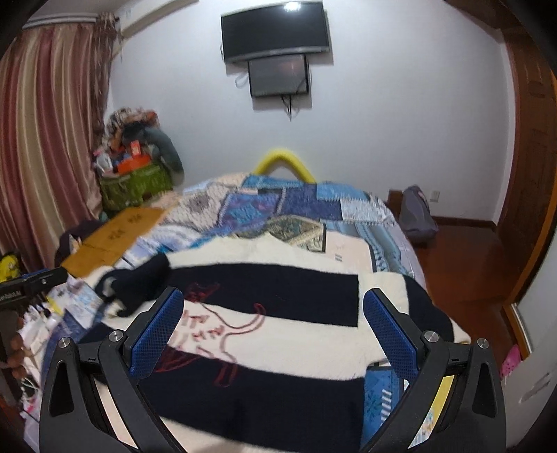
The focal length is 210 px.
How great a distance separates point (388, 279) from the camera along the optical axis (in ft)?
1.012

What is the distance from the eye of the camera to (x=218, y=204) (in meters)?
0.761

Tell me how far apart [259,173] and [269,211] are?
963 millimetres

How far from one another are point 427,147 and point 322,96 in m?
0.864

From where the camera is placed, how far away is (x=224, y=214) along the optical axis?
28.02 inches

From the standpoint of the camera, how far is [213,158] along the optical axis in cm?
161.6

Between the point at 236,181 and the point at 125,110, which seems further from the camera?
the point at 125,110

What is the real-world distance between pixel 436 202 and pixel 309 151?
1149 millimetres

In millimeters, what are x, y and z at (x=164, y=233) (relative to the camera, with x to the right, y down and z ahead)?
(-349, 7, 638)

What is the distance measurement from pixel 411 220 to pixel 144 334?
1.484 m

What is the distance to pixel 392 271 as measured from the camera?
33.4 centimetres

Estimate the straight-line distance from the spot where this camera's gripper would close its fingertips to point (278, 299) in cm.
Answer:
19.3

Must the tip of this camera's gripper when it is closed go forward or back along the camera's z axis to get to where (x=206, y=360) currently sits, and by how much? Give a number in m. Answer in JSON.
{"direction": "forward", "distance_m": 0.075}

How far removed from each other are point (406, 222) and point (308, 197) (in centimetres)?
89.1

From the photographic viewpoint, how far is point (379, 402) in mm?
174

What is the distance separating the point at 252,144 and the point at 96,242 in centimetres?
123.0

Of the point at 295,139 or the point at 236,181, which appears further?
the point at 295,139

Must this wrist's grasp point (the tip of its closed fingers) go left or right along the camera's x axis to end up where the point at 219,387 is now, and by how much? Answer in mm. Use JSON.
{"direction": "left", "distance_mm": 54}

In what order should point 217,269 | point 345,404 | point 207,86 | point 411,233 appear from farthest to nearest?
1. point 207,86
2. point 411,233
3. point 217,269
4. point 345,404

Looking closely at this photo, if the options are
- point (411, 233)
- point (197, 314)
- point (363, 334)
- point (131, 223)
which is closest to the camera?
point (363, 334)

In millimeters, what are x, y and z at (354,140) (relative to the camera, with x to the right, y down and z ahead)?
(582, -636, 1334)

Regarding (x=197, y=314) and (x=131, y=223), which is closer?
(x=197, y=314)

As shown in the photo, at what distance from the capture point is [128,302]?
301 mm

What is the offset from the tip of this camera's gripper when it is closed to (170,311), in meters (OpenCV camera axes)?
(-0.052, 0.004, -0.035)

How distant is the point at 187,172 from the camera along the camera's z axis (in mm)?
1721

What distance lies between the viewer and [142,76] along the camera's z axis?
4.288 feet

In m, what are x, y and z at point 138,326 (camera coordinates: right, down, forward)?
(-0.057, 0.041, 0.073)
